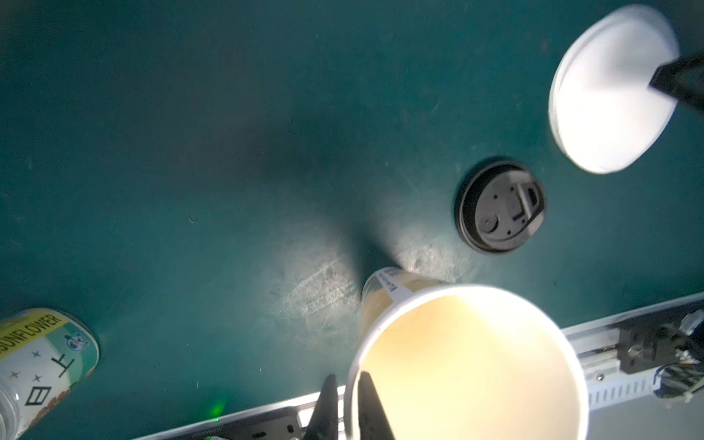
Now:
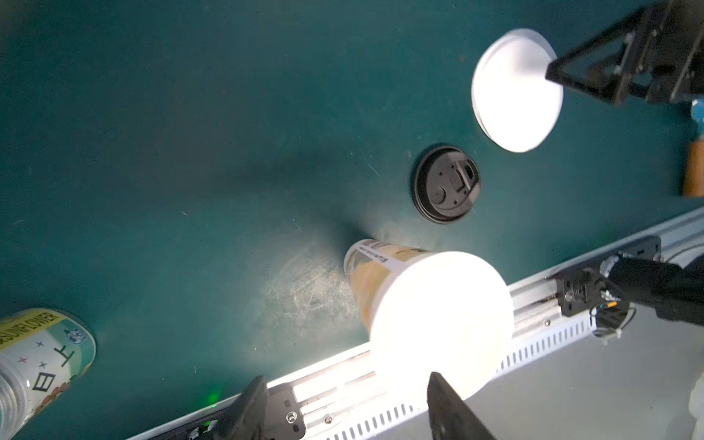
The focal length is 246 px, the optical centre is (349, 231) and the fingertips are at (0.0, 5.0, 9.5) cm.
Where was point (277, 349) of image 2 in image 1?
[283, 372]
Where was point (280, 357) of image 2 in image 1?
[286, 380]
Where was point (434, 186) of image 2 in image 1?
[485, 211]
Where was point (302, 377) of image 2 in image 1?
[309, 403]
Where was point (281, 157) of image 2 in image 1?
[302, 160]
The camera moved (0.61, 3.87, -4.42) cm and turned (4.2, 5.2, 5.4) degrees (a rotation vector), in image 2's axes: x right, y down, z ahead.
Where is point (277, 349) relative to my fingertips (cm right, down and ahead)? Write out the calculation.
Match in image 1: (283, 372)
Lens distortion: small
With the camera's turn undone = (283, 372) rotated by (-4.2, -5.2, -5.4) degrees = (270, 409)
Shift in y = 409 - 349 = 60 px
Pixels from centre = 409 - 231 = 178 px
Depth = (focal length · move down - pixels from centre · move ahead) / shift = (246 · 3.87 - 178 · (-4.42)) / 60 = (952.02 - (-786.76)) / 60 = 1738.78 / 60 = 29.0 cm
Right of the camera ≈ -8.5 cm
Down from the camera ≈ 13.0 cm
From the fingertips = (right, down, depth) - fingertips = (-8.5, 13.0, 29.0) - (0.0, 5.0, 9.5) = (-8.5, 8.0, 19.5) cm
Between the fingers? no
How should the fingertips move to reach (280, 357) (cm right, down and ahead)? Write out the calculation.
Match in image 1: (286, 380)
Lens distortion: small
With the camera's turn undone = (286, 380) rotated by (-4.2, -5.2, -5.4) degrees = (274, 417)
Shift in y = 417 - 357 = 60 px
Pixels from centre = 417 - 231 = 186 px
Depth = (focal length · move down - pixels from centre · move ahead) / shift = (246 · 3.87 - 186 · (-4.42)) / 60 = (952.02 - (-822.12)) / 60 = 1774.14 / 60 = 29.6 cm
Right of the camera ≈ -8.2 cm
Down from the camera ≈ 14.1 cm
From the fingertips = (right, down, depth) - fingertips = (-8.2, 14.1, 29.6) - (0.0, 5.0, 9.5) = (-8.2, 9.1, 20.1) cm
Between the fingers? no
